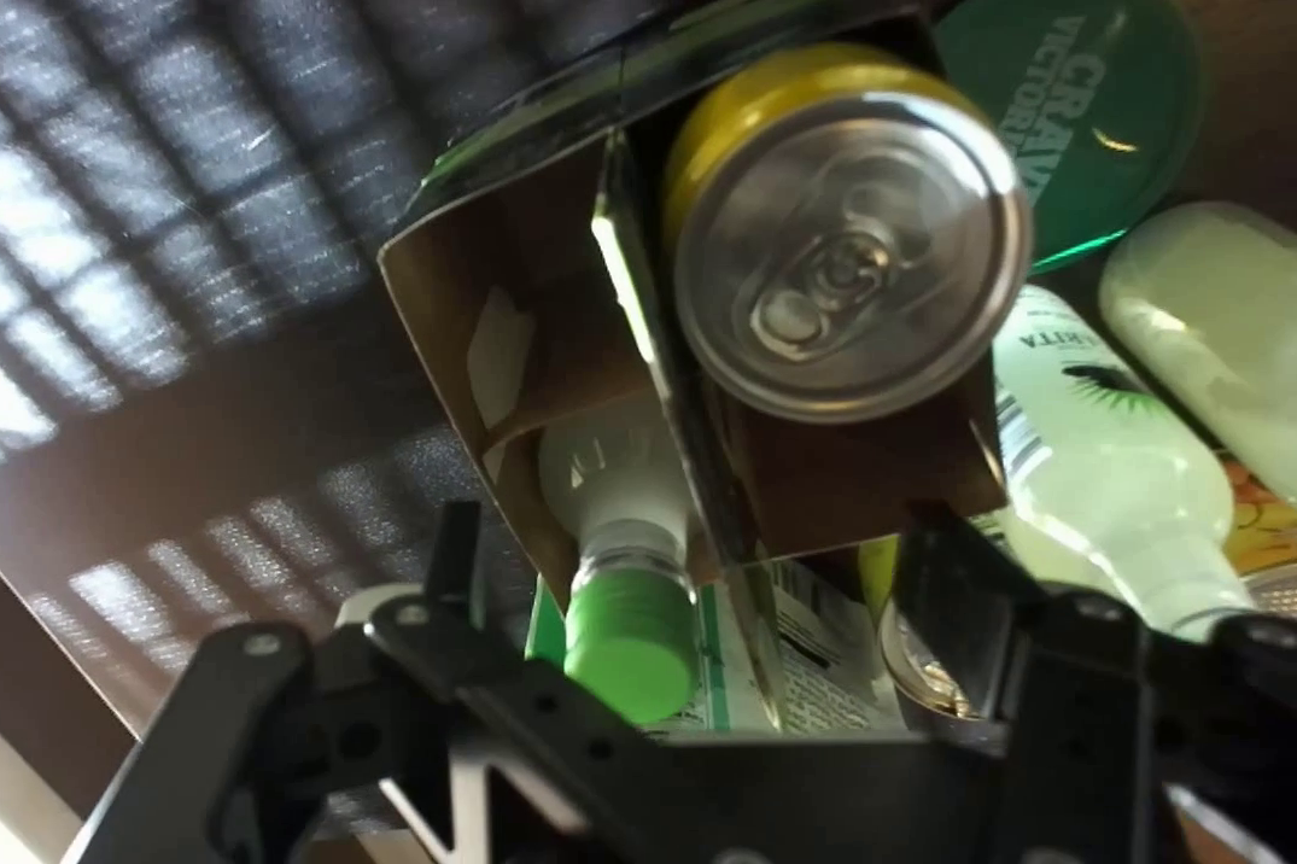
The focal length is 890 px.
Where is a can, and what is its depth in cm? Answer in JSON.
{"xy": [848, 238], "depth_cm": 13.6}
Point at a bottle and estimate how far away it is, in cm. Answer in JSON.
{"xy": [1117, 521], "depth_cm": 19.8}
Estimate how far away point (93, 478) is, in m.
0.365
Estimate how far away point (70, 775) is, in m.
1.002
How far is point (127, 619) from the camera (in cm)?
40.7
